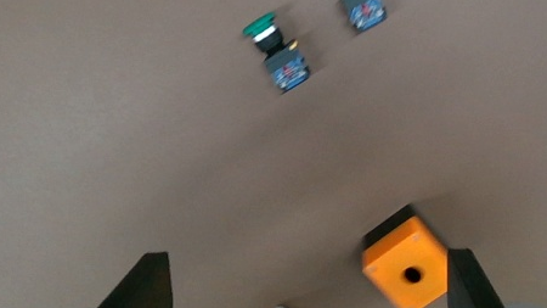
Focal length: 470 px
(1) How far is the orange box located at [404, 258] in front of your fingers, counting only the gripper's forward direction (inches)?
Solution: Close to 12.5 in.
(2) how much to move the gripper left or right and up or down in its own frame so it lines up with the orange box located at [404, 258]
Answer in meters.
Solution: The gripper should go 0.081 m to the right and 0.160 m down.
